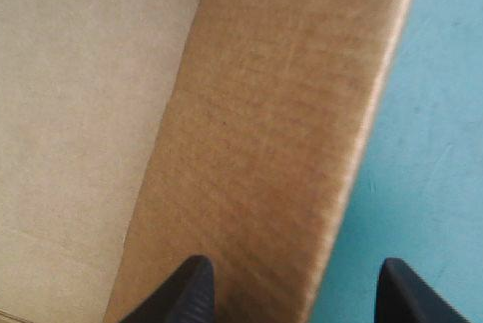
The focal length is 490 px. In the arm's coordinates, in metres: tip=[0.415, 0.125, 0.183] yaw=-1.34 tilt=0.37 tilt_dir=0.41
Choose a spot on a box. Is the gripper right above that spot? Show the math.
Box: pixel (103, 185)
Going straight down, the gripper lands at: (294, 292)
Gap right in the image ≈ -0.088 m
Gap up in the image ≈ 0.021 m
Image right, in the arm's axes = (cos(yaw), sin(yaw)) = (cos(-1.34), sin(-1.34)) = (0.229, -0.973)
Image up, in the arm's axes = (-sin(yaw), cos(yaw)) = (0.973, 0.229)
Move = gap right · image right + gap up · image up = -0.088 · (0.229, -0.973) + 0.021 · (0.973, 0.229) = (0.000, 0.090) m
New position = tip + move = (0.415, 0.125) + (0.000, 0.090) = (0.415, 0.215) m
Distance to move = √(0.000² + 0.090²) = 0.090 m
Lined up (within 0.02 m)? 0.090 ≥ 0.02, so no
